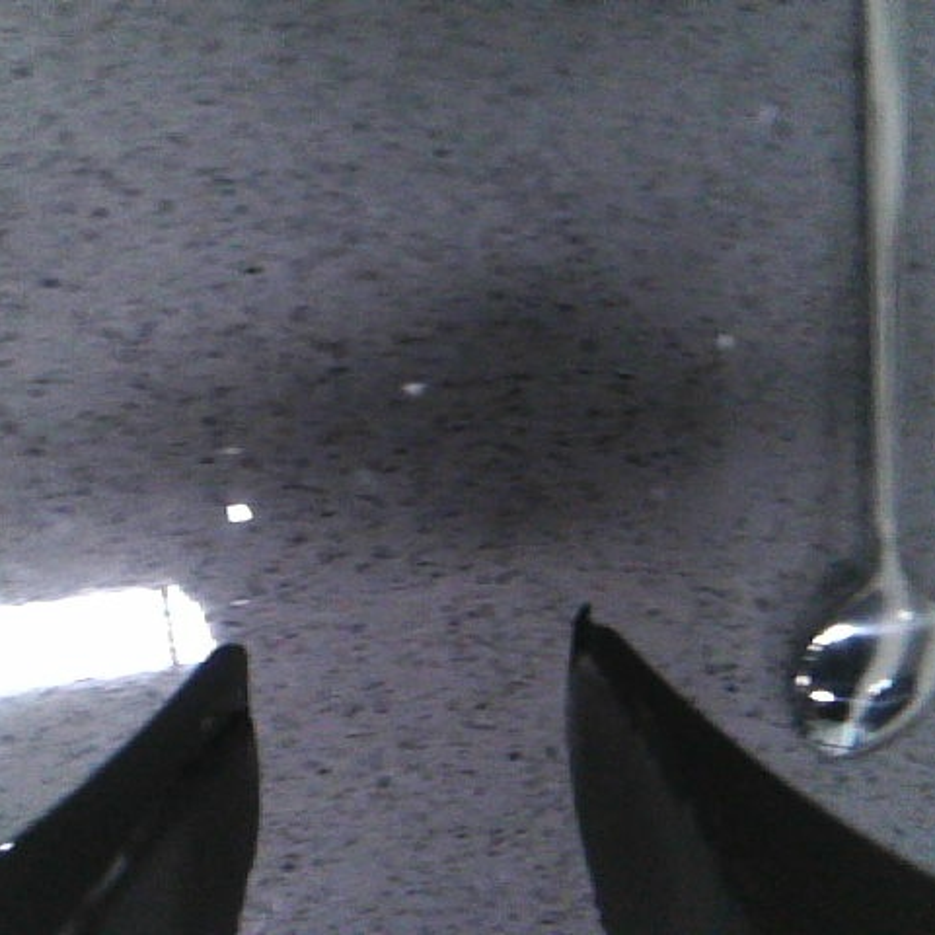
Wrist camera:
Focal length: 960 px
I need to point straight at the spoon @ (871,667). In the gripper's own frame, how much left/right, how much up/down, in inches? right: 4.3 in and down: 2.4 in
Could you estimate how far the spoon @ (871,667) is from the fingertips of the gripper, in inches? 6.3 in
